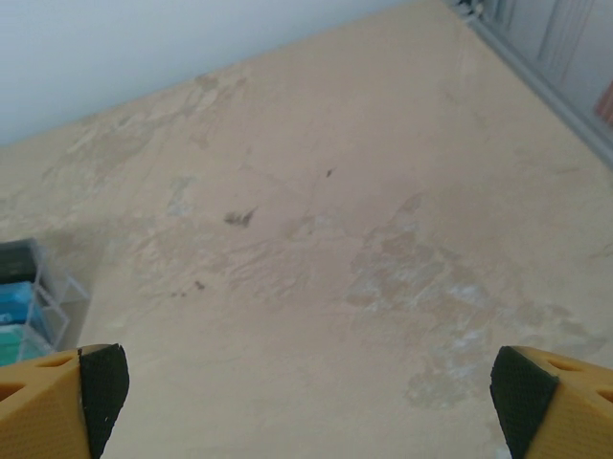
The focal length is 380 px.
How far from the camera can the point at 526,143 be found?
341 mm

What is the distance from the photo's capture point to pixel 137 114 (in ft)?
1.667

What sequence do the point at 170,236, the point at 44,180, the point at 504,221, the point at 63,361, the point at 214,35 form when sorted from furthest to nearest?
the point at 214,35, the point at 44,180, the point at 170,236, the point at 504,221, the point at 63,361

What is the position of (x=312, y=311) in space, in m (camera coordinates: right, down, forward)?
(0.007, 0.067, 0.301)

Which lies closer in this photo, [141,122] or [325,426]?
[325,426]

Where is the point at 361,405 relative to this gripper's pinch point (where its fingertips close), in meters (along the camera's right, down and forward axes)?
(0.038, 0.088, 0.163)

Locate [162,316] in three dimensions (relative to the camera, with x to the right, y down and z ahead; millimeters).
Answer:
(-124, 79, 329)

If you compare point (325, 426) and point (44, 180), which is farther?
point (44, 180)

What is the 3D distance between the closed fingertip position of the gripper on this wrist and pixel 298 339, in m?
0.205

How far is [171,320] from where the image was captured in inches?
12.81

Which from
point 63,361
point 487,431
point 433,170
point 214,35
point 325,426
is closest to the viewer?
point 63,361

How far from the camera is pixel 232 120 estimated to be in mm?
454

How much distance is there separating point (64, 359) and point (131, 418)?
247 mm

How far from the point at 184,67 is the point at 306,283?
1.378 ft

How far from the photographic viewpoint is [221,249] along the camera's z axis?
35.5cm

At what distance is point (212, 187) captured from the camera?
1.315 feet

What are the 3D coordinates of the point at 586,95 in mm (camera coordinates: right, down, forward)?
(296, -139, 392)

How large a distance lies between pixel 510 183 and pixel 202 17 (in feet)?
1.461

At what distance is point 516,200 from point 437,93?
15.4cm

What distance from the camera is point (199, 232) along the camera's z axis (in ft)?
1.218

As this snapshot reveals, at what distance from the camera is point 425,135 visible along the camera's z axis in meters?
0.374

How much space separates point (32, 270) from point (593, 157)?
48.4 cm

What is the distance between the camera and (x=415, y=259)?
305mm

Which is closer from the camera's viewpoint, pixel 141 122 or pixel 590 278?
pixel 590 278

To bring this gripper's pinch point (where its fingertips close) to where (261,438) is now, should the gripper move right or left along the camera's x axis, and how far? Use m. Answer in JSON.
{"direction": "left", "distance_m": 0.030}

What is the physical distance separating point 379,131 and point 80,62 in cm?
43.5

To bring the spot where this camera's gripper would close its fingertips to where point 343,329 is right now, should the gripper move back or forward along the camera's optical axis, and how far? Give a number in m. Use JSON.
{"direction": "forward", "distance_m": 0.194}
